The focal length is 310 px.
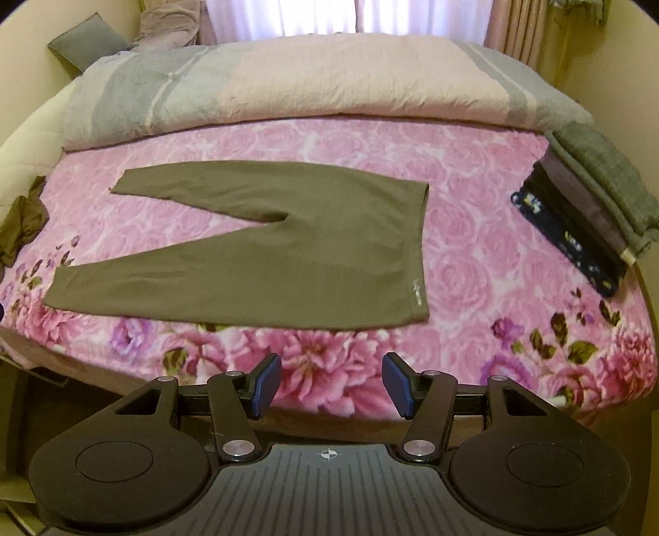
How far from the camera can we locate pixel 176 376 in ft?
1.395

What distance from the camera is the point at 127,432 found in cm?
5.4

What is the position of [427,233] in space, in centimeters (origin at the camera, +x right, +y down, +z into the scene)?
(18.1, -9.6, 54.5)

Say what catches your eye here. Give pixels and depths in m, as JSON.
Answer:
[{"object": "leggings", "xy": [268, 256], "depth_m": 0.524}]

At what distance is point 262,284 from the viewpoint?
0.499m

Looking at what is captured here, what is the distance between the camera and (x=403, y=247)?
52.2cm

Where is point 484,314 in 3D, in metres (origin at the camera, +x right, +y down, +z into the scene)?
(0.251, 0.048, 0.453)

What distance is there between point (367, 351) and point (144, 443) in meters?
0.400

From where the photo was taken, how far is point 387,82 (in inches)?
28.41

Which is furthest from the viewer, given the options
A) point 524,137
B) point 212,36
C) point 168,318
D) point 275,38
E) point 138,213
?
point 212,36

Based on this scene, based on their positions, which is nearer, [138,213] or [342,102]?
[138,213]

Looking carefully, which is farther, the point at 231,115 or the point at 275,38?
the point at 275,38

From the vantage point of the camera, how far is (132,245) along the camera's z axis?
1.891 feet

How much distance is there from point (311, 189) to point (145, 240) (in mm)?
387

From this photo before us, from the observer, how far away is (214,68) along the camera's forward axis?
0.858 meters

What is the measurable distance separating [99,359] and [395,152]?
791 millimetres

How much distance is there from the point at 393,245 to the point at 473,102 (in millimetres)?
560

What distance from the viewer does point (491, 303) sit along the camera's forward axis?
0.462m
